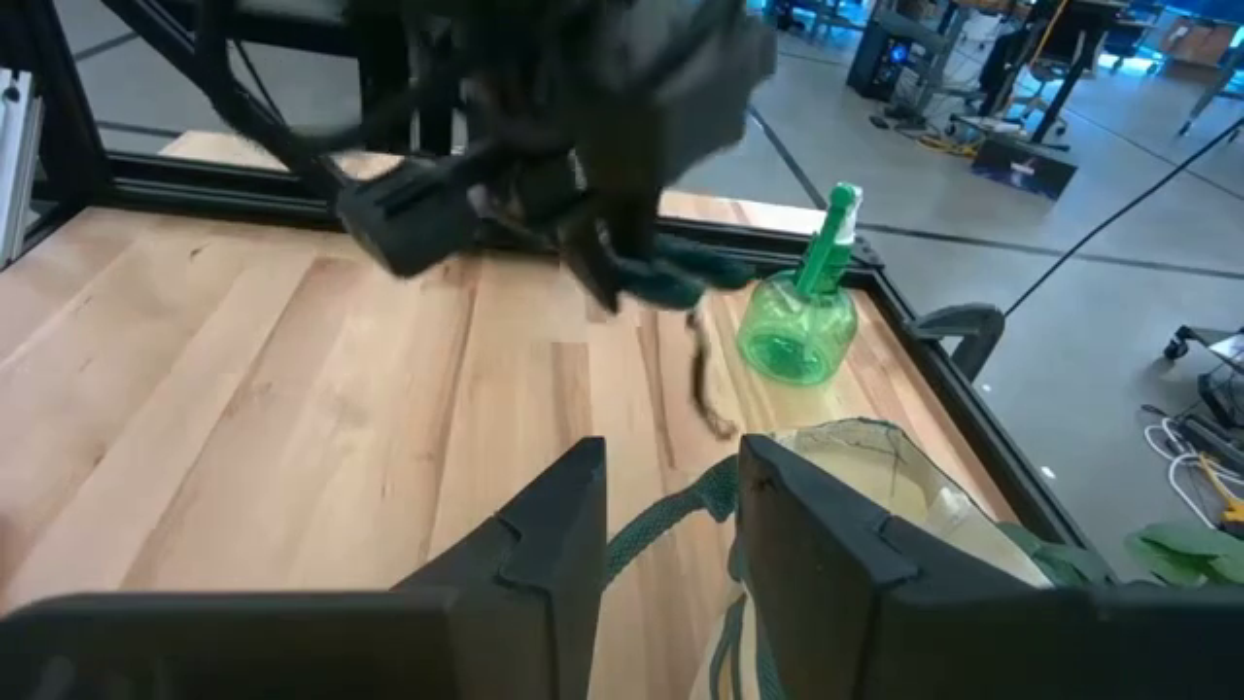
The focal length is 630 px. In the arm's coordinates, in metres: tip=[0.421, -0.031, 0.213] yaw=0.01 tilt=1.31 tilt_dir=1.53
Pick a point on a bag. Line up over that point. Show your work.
Bag: pixel (862, 448)
Spot straight below the gripper: below the picture
Gap right in the picture ≈ 0.106 m
Gap up in the picture ≈ 0.109 m
Picture right, in the arm's axes = (cos(yaw), sin(yaw)) = (cos(0.01), sin(0.01)) = (1.000, 0.010)
Picture up, in the arm's axes = (-sin(yaw), cos(yaw)) = (-0.010, 1.000)
Move = gap right × picture right + gap up × picture up = 0.106 × (1.000, 0.010) + 0.109 × (-0.010, 1.000) = (0.105, 0.110) m
Target = tip + move = (0.421, -0.031) + (0.105, 0.110) = (0.526, 0.079) m
Distance to move = √(0.105² + 0.110²) = 0.152 m
Lined up already (within 0.02 m)? 0.152 ≥ 0.02, so no
